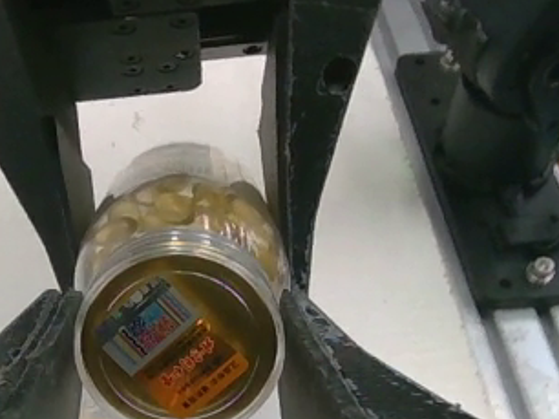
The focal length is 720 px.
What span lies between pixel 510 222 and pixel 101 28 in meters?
0.29

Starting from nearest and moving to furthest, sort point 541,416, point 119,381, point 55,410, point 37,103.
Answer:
point 55,410, point 119,381, point 37,103, point 541,416

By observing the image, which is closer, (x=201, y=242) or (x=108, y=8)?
(x=201, y=242)

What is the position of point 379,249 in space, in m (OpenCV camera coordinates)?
(0.054, 0.022, 0.406)

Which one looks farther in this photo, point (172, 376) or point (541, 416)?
point (541, 416)

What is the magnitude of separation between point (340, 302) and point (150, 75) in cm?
21.0

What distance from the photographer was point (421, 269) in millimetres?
399

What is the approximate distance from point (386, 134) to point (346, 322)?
0.14 metres

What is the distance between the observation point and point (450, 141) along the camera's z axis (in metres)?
0.42

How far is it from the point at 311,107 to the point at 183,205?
37 millimetres

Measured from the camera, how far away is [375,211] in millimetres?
423

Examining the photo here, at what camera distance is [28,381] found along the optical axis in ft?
0.30

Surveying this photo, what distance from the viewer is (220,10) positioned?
190 millimetres

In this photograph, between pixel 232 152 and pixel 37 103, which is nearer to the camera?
pixel 37 103

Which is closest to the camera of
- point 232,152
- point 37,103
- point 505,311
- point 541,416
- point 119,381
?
point 119,381

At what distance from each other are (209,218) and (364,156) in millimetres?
300

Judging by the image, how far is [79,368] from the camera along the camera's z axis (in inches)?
5.12

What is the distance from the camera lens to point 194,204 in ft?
0.54

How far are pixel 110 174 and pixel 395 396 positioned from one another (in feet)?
1.18

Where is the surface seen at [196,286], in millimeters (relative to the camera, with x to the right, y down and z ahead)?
(-15, 14, 132)

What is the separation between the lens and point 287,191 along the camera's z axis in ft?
0.58

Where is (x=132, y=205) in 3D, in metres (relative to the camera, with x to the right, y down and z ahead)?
(-0.034, -0.001, 0.163)

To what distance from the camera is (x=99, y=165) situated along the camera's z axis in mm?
434
